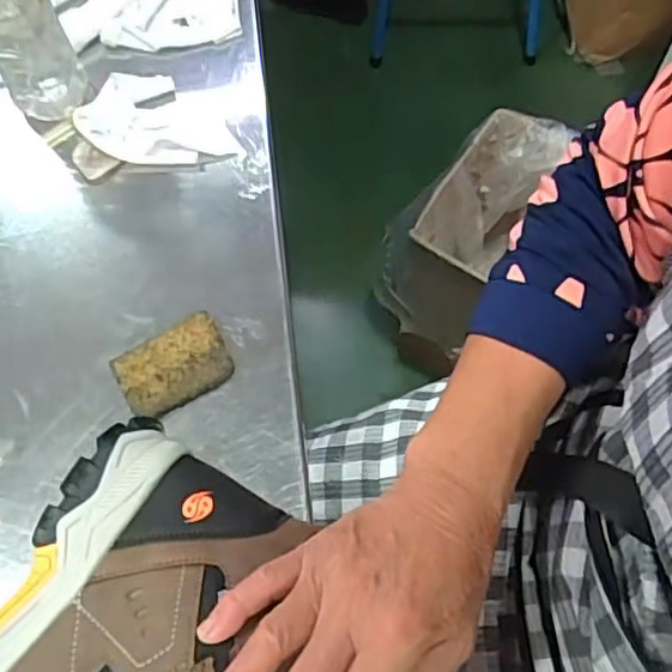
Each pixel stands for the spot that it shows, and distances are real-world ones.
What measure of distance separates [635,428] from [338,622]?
0.15 metres

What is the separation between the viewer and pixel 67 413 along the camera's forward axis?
1.483 feet

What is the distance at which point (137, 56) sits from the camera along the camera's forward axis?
1.918 feet

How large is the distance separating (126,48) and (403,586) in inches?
19.07

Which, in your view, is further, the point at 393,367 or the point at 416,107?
the point at 416,107

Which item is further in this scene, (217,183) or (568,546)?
(217,183)

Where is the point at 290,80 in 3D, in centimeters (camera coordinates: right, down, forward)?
(-9.8, -53.8, 155.7)

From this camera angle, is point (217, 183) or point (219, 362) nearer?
point (219, 362)

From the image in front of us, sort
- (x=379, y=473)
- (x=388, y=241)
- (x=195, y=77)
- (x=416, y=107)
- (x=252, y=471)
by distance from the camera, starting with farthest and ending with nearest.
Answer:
1. (x=416, y=107)
2. (x=388, y=241)
3. (x=195, y=77)
4. (x=379, y=473)
5. (x=252, y=471)

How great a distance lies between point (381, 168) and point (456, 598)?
4.390ft

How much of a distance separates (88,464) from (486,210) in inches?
34.82

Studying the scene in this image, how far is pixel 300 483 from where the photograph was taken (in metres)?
0.43

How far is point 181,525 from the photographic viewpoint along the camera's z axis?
1.129ft

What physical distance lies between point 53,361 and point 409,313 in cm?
65.2

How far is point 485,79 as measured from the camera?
1.57 metres

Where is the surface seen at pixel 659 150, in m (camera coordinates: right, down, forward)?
(0.141, -0.081, 0.324)

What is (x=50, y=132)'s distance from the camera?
56.1 centimetres

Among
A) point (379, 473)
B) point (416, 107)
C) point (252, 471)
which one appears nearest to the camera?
point (252, 471)

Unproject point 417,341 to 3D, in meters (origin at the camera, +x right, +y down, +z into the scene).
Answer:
(0.119, 0.010, 1.063)

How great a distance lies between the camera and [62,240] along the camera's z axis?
1.653 feet

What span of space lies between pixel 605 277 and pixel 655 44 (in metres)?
1.47

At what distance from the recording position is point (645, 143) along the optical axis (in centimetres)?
32.9

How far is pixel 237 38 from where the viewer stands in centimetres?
58.8
